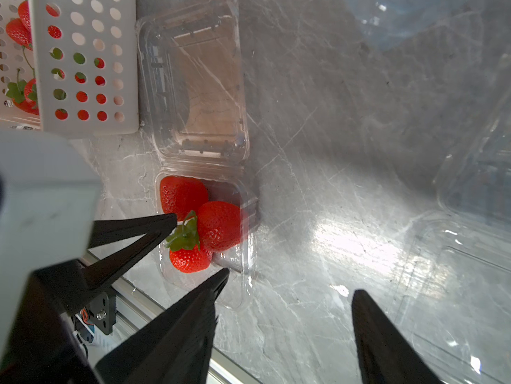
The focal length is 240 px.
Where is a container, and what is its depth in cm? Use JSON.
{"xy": [189, 38], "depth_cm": 21.1}
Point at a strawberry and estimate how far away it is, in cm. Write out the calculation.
Pixel: (184, 194)
Edge pixels: (183, 177), (183, 217)
Size in the image = 217 - 177 = 40 px
True size ~ 3.1 cm
Depth = focal length * true size / size in the image = 240 * 3.1 / 40 = 18.6 cm
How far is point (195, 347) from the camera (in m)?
0.076
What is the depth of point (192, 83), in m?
0.217
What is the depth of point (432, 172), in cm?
13.9
